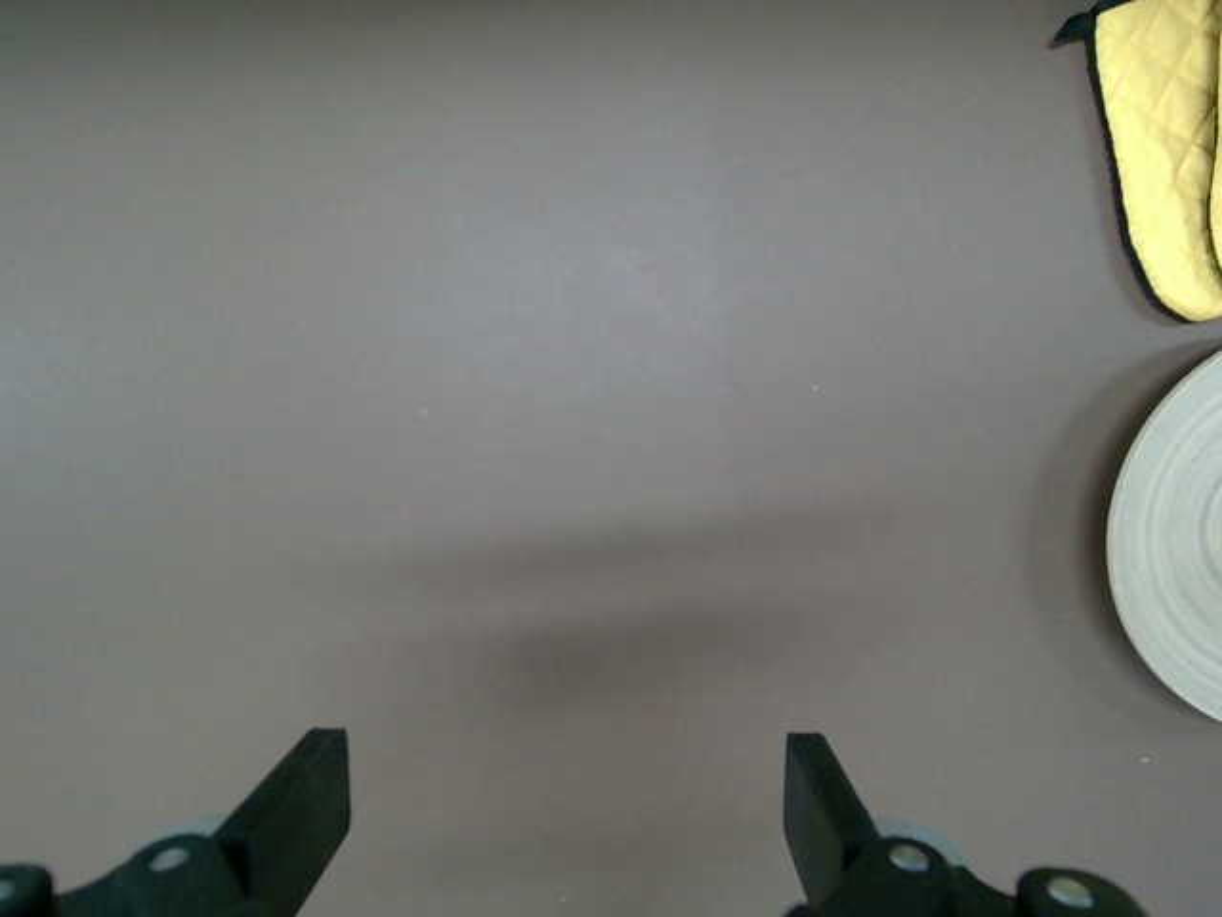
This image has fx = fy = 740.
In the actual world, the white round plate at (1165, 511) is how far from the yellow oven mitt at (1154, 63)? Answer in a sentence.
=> The yellow oven mitt at (1154, 63) lies at a distance from the white round plate at (1165, 511) of about 12.0 inches.
